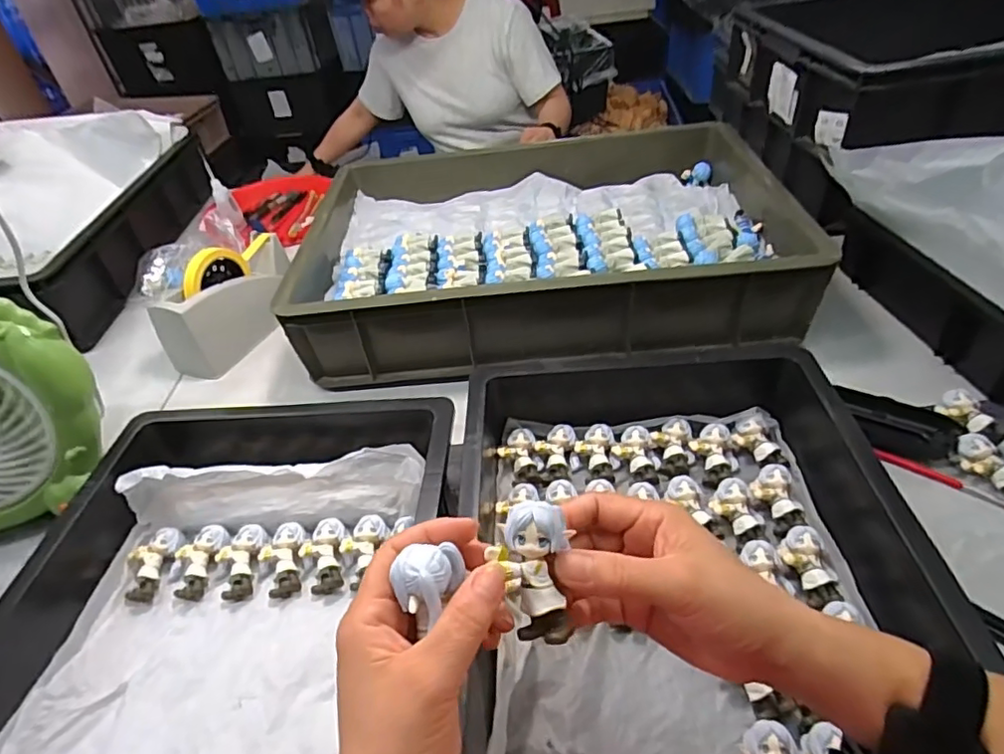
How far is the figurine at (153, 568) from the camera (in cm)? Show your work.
Edges: (168, 527), (128, 601)
Actual size ≈ 7.2 cm
Size in pixels = √((168 − 128)² + (601 − 527)²) = 84 px
Focal length ≈ 580 px
Depth = focal length × actual size ÷ size in pixels = 580 × 7.2 ÷ 84 = 49.7 cm
